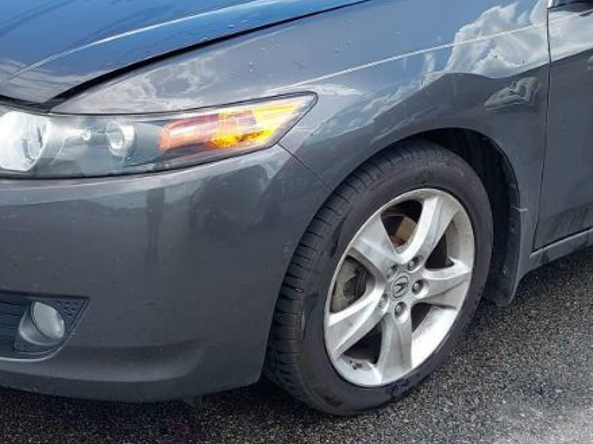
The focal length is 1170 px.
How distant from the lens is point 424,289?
305 centimetres

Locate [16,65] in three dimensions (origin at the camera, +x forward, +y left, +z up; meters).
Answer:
(2.57, 0.61, 0.34)

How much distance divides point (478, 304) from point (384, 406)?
26.6 inches

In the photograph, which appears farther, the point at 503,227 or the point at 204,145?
the point at 503,227

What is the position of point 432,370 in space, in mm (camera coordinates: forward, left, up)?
(3177, -367, -395)

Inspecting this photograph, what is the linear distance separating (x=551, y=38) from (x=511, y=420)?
1.02 meters

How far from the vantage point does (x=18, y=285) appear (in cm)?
253

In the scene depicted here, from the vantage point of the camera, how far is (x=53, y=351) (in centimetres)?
258

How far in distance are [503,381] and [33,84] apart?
61.5 inches

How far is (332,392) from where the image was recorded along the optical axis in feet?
9.53

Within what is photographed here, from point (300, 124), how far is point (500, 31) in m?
0.71

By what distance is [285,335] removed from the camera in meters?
2.73

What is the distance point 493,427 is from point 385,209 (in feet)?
2.18

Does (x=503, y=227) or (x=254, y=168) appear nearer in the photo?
(x=254, y=168)

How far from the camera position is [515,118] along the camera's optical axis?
3.04 meters

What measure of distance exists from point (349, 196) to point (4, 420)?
1.03m

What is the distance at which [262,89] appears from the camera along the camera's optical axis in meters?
2.57

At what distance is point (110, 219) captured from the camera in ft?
8.08

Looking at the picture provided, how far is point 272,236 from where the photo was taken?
2.59m

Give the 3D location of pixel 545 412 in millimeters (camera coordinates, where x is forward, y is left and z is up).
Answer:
(3159, -663, -505)

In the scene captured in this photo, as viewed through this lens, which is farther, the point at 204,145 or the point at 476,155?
the point at 476,155
